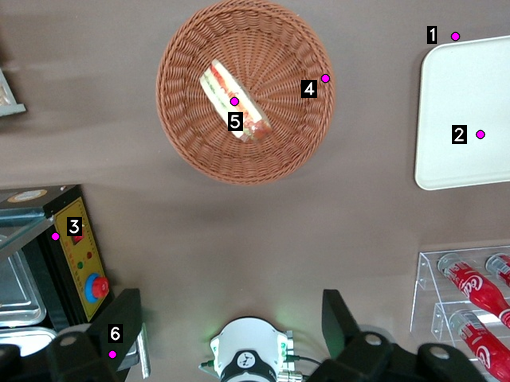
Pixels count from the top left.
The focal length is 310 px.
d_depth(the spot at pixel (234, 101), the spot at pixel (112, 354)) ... 34.7cm.
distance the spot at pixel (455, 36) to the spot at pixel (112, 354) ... 65.6cm.
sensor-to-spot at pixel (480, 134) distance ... 58.2cm.
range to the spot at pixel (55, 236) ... 52.4cm.
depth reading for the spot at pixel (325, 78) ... 49.6cm.
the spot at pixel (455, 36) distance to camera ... 52.4cm.
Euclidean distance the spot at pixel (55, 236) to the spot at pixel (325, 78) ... 52.3cm.
